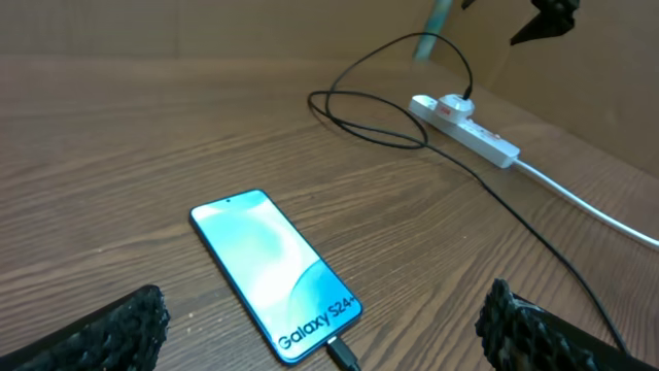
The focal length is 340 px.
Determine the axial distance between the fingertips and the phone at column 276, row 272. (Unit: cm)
13.6
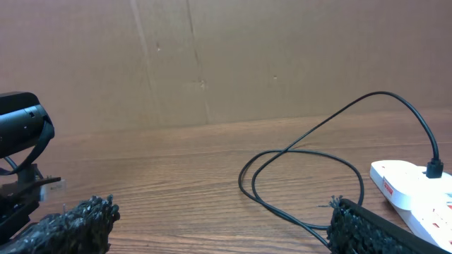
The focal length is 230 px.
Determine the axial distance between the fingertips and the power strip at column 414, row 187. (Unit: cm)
14.0
